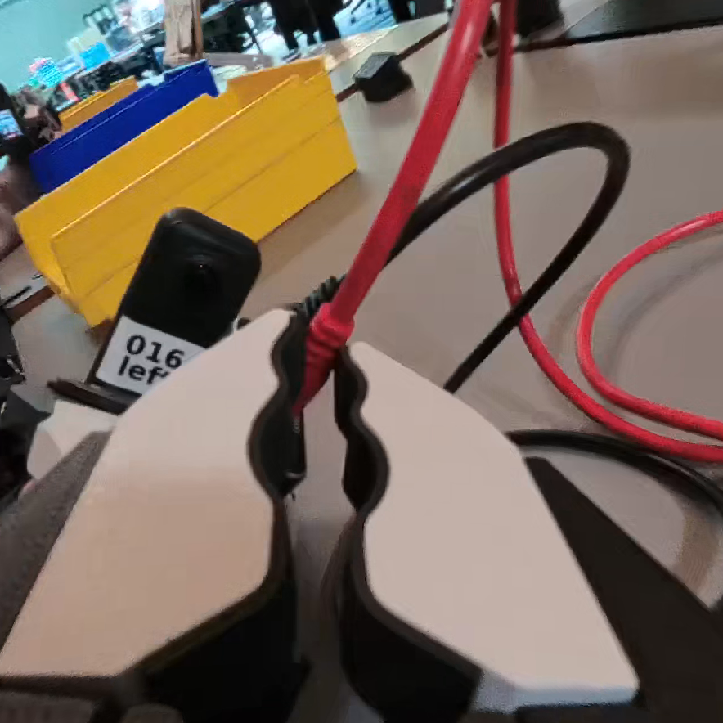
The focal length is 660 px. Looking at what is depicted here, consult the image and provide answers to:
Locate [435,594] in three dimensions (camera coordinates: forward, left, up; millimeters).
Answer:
(74, -8, -26)

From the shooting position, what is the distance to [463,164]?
0.526 meters

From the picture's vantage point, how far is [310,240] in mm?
538

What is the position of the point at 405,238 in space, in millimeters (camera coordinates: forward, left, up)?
(150, -9, 28)

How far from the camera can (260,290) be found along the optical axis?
1.647ft

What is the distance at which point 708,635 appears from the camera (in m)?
0.072

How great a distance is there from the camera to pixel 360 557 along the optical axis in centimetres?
7.9

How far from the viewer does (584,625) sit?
72 mm

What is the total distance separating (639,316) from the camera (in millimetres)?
301

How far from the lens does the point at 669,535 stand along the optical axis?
0.701ft

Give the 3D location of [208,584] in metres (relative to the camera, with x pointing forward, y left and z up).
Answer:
(0.073, 0.017, -0.025)

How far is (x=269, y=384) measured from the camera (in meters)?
0.107
